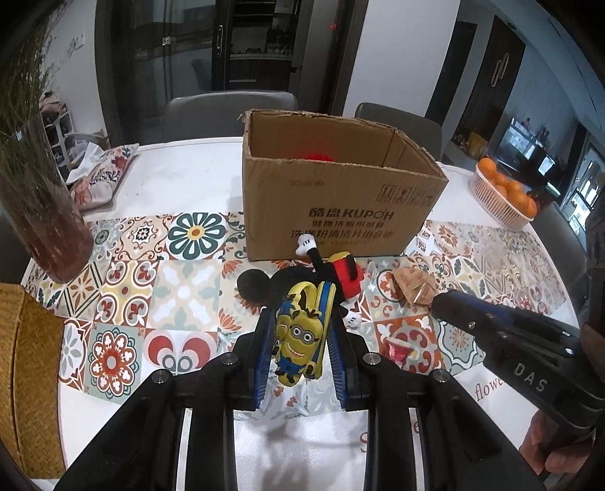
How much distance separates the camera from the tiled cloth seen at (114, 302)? Approximately 23.3cm.
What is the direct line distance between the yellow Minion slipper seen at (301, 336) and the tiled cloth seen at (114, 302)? Approximately 28.3cm.
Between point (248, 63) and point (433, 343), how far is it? Approximately 333.6cm.
